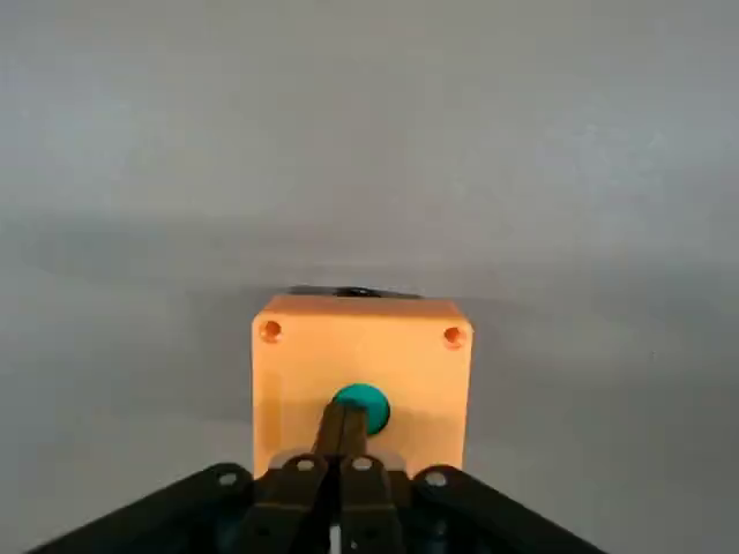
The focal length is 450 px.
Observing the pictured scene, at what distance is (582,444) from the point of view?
250 mm

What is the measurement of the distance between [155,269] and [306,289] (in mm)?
80

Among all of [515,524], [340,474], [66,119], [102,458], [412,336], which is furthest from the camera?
[102,458]

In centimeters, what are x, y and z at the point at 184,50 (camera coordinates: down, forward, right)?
(-11.4, 21.7, -9.2)

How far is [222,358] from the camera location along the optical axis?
242 millimetres

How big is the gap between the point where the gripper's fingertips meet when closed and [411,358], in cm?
3.3

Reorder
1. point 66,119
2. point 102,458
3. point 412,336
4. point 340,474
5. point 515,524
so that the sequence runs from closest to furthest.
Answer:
point 515,524
point 340,474
point 412,336
point 66,119
point 102,458

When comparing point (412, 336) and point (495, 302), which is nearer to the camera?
point (412, 336)

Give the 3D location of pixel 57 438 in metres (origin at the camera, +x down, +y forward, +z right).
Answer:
(0.087, 0.249, -0.176)

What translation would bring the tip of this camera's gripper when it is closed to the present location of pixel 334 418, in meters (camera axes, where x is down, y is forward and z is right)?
(-0.008, -0.015, -0.003)

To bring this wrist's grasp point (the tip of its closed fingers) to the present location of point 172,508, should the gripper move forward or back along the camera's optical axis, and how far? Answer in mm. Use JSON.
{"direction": "back", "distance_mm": 64}

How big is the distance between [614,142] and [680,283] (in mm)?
83

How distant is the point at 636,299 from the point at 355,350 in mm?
167

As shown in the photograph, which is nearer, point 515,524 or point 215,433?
point 515,524

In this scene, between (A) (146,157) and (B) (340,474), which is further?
(A) (146,157)

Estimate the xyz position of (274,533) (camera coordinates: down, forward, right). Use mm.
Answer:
(44, 79, -17)

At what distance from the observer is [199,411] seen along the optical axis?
0.25m

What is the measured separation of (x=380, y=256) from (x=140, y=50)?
6.13 inches

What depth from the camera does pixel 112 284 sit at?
23.5 centimetres

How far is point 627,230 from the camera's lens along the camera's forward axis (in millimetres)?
231

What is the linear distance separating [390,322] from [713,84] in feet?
0.68

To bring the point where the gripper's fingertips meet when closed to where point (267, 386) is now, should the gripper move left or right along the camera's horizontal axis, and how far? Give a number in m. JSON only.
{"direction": "left", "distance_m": 0.030}

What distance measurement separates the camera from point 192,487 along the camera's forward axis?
0.325ft

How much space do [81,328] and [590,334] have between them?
274 mm

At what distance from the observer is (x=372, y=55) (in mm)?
218

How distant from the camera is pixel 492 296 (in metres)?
0.24

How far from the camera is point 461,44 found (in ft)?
0.71
